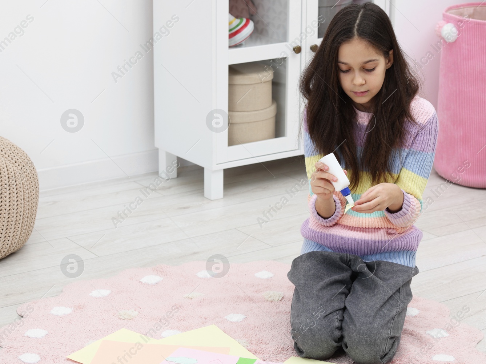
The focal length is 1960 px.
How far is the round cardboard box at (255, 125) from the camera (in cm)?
631.9
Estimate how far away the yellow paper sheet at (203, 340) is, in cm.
534.3
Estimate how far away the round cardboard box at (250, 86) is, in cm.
627.4
